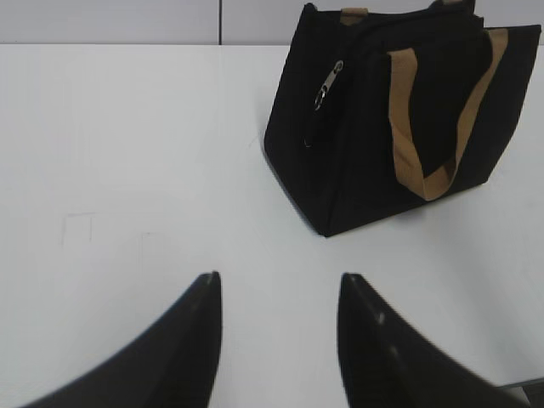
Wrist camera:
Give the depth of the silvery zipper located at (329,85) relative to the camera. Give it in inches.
13.6
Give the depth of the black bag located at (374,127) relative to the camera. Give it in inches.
13.3
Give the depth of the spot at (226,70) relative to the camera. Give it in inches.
24.4
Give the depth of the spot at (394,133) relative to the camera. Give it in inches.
13.7
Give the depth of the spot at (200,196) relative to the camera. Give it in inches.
17.9
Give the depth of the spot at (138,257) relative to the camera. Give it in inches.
15.8
